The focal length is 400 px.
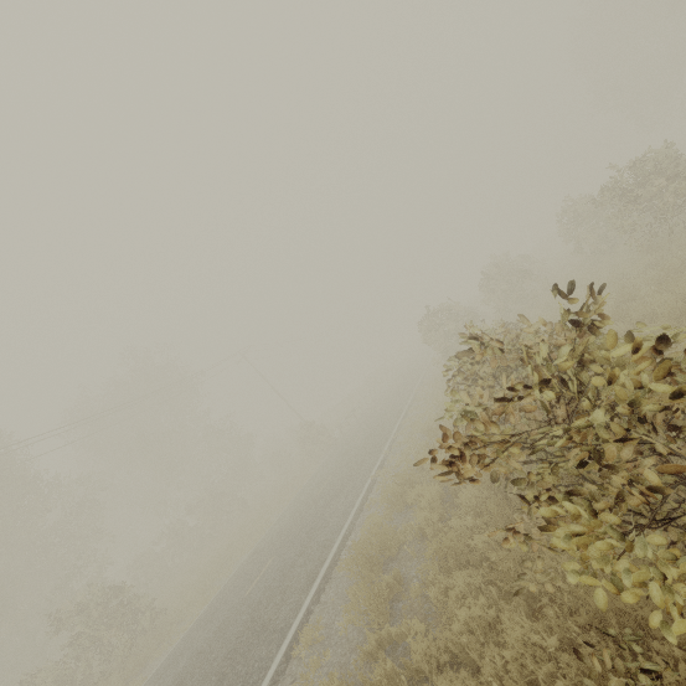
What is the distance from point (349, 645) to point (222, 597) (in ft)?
29.4

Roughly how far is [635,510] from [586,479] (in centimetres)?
49

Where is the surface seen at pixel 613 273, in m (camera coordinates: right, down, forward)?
(9.78, -2.48, 14.63)

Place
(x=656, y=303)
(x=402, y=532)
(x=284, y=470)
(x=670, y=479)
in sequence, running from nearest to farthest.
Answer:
1. (x=670, y=479)
2. (x=402, y=532)
3. (x=656, y=303)
4. (x=284, y=470)

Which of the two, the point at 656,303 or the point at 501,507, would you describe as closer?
the point at 501,507

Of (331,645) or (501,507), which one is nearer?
(501,507)

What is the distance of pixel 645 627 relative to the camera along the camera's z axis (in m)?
3.77

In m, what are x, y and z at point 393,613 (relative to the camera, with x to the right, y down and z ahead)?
(0.85, 4.52, 6.49)

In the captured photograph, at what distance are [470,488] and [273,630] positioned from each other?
5.40m

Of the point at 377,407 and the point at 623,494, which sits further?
the point at 377,407

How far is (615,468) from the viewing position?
8.64ft

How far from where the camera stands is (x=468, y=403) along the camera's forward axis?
3.72 m

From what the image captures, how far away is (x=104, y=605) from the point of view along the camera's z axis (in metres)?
15.9

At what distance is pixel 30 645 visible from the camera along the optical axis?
2091 cm

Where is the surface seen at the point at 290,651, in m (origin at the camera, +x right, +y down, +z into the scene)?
(-1.01, 5.99, 7.48)

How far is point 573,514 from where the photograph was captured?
258 centimetres

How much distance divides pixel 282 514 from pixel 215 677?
36.8 ft

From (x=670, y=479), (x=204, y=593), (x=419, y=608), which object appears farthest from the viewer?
(x=204, y=593)

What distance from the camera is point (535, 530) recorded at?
3951mm

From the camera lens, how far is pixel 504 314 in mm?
22740
